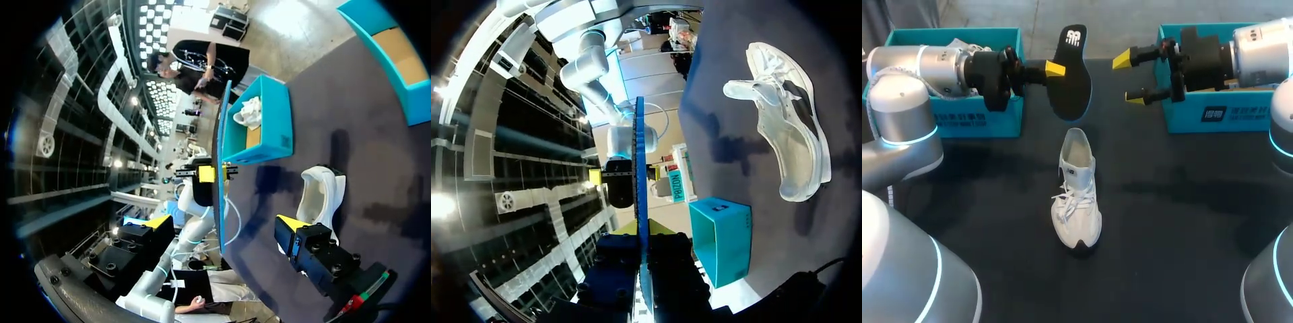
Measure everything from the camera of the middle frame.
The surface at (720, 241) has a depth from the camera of 34.1 cm.
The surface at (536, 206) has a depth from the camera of 315.1 cm.
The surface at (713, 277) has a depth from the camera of 38.7 cm.
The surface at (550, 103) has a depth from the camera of 407.5 cm.
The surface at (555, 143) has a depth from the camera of 427.8 cm.
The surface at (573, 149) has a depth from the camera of 524.4 cm.
